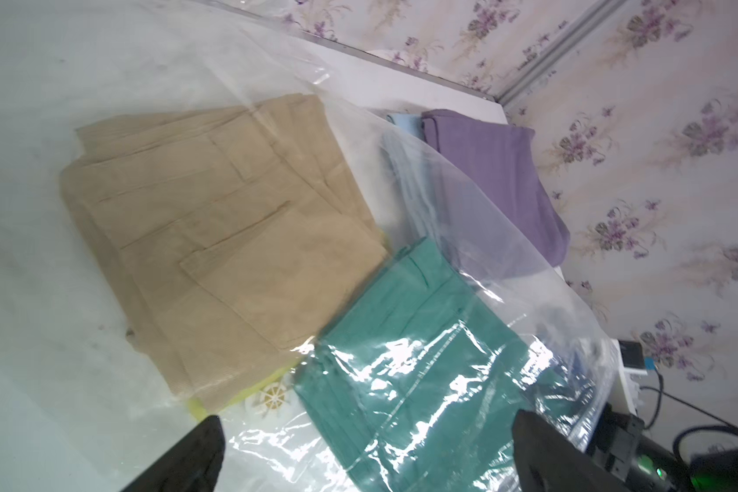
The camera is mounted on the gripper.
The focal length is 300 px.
Along the gripper's pointing direction, the white valve at 274,397 lies ahead of the fingertips by 15.1 cm.
To line the gripper up with the white valve at 274,397, it needs to move 10.3 cm left.
